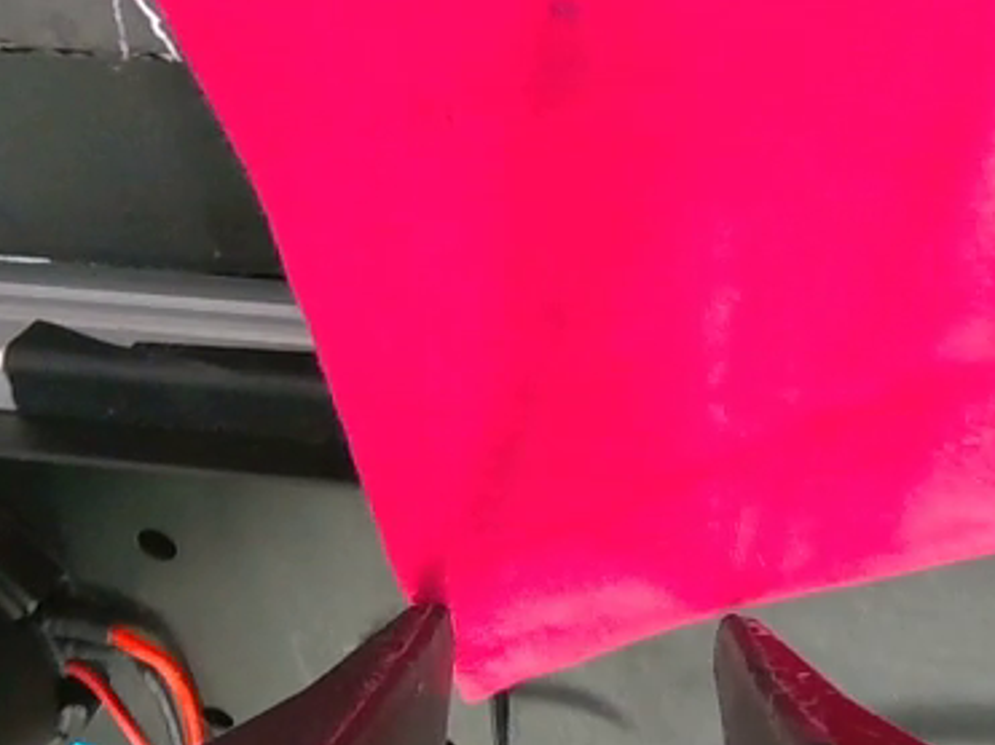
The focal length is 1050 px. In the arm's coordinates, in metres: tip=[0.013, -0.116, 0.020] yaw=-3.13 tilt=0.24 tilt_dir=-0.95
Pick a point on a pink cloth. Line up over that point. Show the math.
Pink cloth: pixel (771, 226)
Going straight down, the gripper lands at: (584, 628)
Error right in the picture ≈ 0.020 m
Error up in the picture ≈ 0.059 m
Picture right, in the arm's axes = (cos(yaw), sin(yaw)) = (cos(-3.13), sin(-3.13)) = (-1.000, -0.012)
Picture up, in the arm's axes = (-sin(yaw), cos(yaw)) = (0.012, -1.000)
Move = error right × picture right + error up × picture up = 0.020 × (-1.000, -0.012) + 0.059 × (0.012, -1.000) = (-0.019, -0.059) m
Target = tip + move = (0.013, -0.116) + (-0.019, -0.059) = (-0.006, -0.175) m
Distance to move = √((-0.019)² + (-0.059)²) = 0.062 m
Lined up before moving (within 0.02 m)? 0.062 ≥ 0.02, so no
